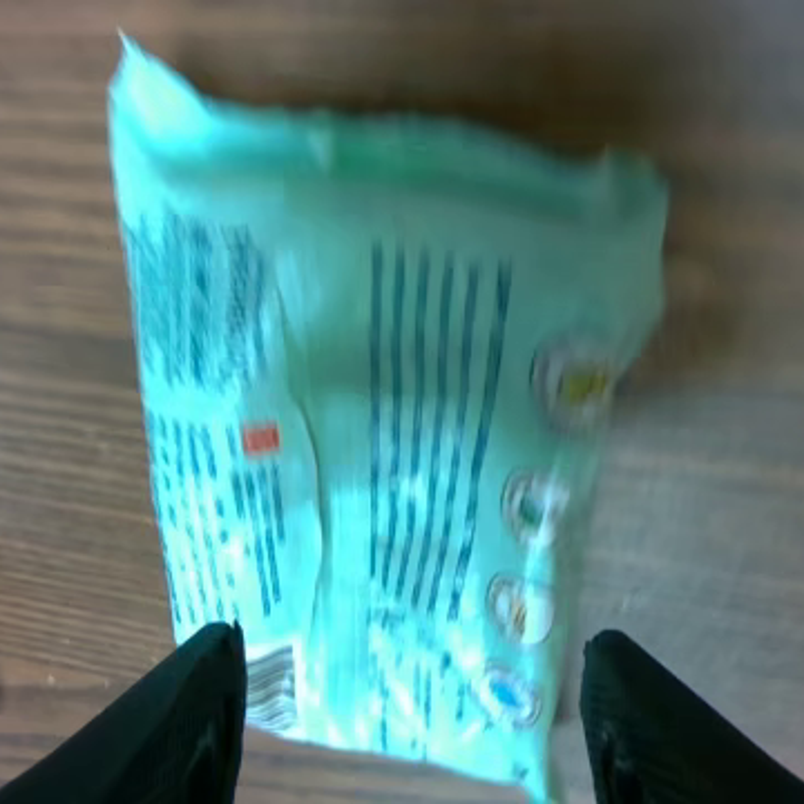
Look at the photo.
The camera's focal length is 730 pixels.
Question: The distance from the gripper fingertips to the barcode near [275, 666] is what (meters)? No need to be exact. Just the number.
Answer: 0.04

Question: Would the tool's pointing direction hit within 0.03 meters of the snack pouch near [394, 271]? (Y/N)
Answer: N

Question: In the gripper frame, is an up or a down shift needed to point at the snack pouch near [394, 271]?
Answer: up

